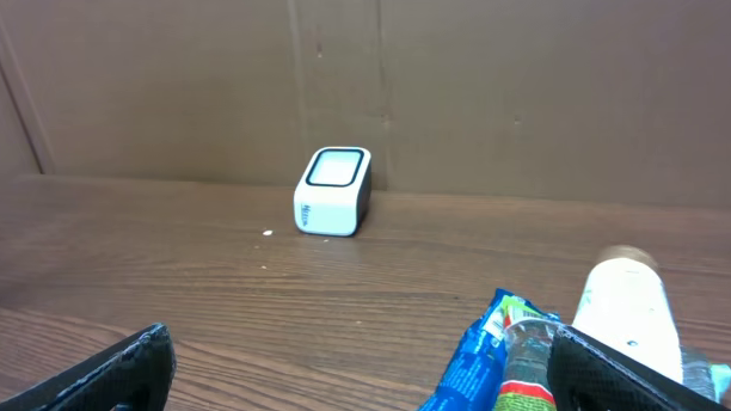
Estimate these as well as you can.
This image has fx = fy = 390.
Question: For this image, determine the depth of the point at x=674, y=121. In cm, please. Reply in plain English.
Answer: The point at x=674, y=121 sits 50.4 centimeters from the camera.

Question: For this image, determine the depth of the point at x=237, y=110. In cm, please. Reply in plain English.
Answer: The point at x=237, y=110 sits 68.2 centimeters from the camera.

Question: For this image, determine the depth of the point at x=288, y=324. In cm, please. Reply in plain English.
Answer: The point at x=288, y=324 sits 37.4 centimeters from the camera.

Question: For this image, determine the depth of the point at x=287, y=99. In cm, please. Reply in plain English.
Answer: The point at x=287, y=99 sits 64.8 centimeters from the camera.

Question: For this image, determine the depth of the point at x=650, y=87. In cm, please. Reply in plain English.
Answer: The point at x=650, y=87 sits 49.7 centimeters from the camera.

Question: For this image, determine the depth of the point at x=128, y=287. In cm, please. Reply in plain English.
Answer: The point at x=128, y=287 sits 44.8 centimeters from the camera.

